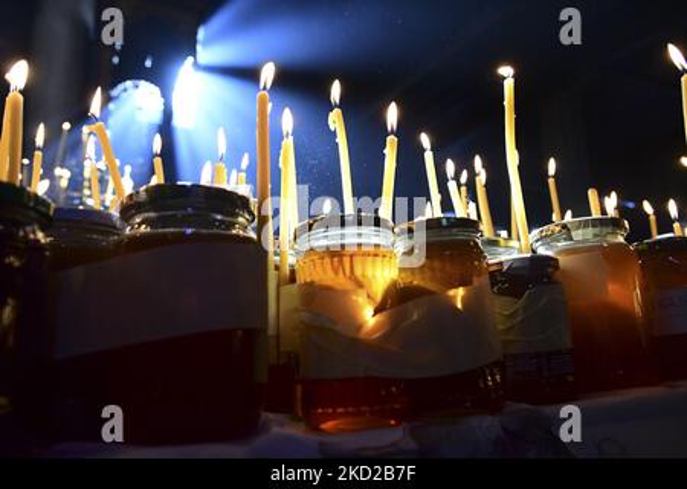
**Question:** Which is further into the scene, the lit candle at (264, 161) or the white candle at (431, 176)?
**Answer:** The white candle.

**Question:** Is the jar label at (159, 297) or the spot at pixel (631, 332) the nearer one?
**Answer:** The jar label at (159, 297).

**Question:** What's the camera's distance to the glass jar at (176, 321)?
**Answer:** 398mm.

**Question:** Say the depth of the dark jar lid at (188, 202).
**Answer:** 423mm.

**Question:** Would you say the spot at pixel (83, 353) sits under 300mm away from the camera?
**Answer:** Nope.

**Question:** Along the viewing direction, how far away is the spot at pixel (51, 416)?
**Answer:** 397mm.

